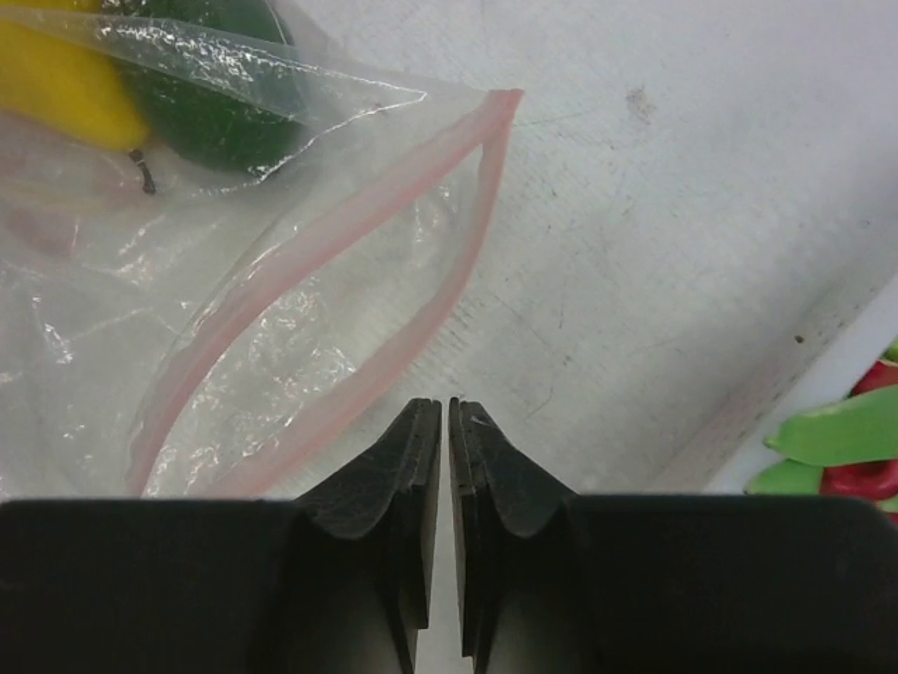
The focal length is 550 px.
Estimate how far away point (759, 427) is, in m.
0.165
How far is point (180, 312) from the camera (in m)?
0.239
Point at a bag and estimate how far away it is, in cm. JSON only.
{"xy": [204, 319], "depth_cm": 24.0}
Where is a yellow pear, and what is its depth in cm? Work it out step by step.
Pixel: (58, 83)
Edge pixels: (56, 128), (84, 48)
Apparent size = sqrt((84 - 56)^2 + (128 - 48)^2) = 85 px
Physical size: about 3.3 cm
Distance = focal length * physical size / apparent size = 550 * 3.3 / 85 = 21.4 cm
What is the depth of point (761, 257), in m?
0.282
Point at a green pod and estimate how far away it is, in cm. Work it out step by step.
Pixel: (856, 428)
Edge pixels: (830, 405), (837, 465)
Apparent size = sqrt((837 - 830)^2 + (465 - 405)^2) = 60 px
Physical size: about 1.8 cm
Distance = focal length * physical size / apparent size = 550 * 1.8 / 60 = 16.5 cm
